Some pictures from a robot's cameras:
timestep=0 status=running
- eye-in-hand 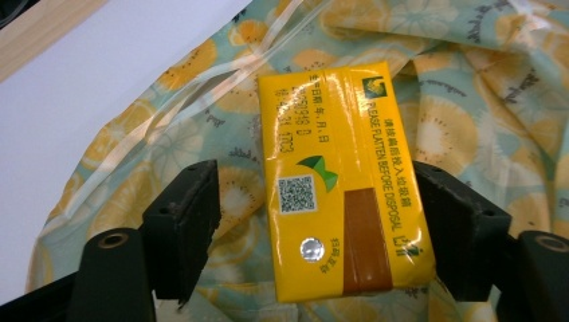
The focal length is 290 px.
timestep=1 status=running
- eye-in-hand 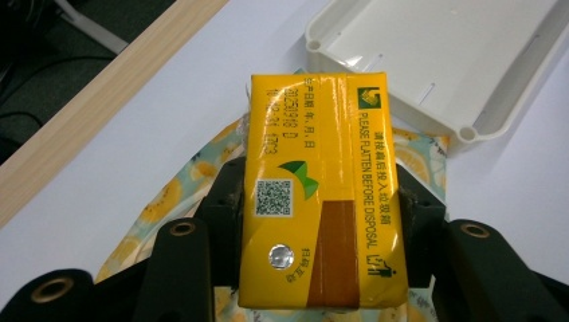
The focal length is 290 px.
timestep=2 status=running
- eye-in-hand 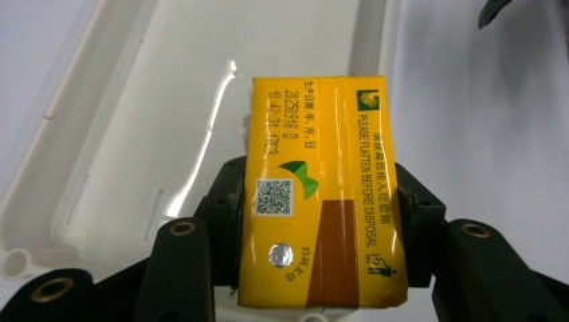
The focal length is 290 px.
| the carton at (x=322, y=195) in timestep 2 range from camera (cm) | 7.9 |
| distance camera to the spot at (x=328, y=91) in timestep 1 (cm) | 9.0 |
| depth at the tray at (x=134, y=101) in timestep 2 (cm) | 22.3 |
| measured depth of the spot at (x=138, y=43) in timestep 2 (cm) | 23.4 |
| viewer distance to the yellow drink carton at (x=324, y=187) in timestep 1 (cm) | 8.0 |
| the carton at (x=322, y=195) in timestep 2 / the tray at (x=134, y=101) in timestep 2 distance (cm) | 19.8 |
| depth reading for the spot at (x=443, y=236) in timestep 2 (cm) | 7.1 |
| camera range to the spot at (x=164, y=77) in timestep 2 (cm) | 22.8 |
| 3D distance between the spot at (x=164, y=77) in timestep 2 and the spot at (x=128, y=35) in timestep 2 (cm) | 4.4 |
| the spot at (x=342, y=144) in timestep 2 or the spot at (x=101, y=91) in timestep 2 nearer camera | spot at (x=342, y=144) in timestep 2 |
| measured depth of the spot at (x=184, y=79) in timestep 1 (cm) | 33.5 |
